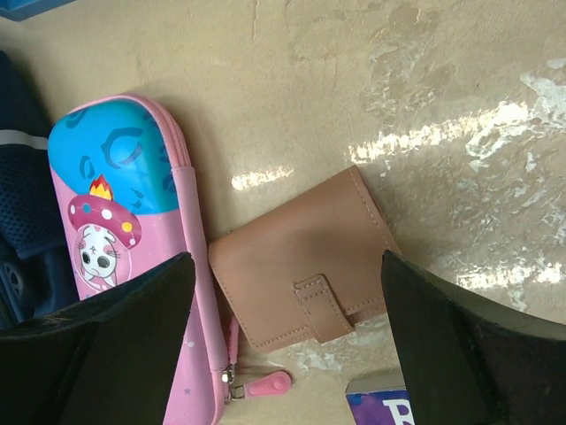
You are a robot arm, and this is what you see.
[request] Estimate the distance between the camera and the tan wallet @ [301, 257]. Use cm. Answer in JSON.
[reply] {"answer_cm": 19.2}
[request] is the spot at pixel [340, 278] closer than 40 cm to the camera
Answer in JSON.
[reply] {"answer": true}
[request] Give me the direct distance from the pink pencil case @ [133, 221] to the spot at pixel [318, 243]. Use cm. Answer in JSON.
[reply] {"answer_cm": 10.9}
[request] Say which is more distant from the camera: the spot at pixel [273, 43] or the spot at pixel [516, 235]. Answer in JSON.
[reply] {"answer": "spot at pixel [273, 43]"}
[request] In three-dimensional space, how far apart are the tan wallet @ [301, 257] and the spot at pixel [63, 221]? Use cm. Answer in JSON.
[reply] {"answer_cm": 15.7}
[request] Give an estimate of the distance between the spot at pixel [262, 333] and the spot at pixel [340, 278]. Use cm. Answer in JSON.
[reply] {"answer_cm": 6.1}
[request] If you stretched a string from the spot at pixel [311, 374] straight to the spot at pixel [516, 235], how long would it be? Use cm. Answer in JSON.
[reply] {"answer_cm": 14.3}
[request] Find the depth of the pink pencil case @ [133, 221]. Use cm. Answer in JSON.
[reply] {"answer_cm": 20.2}
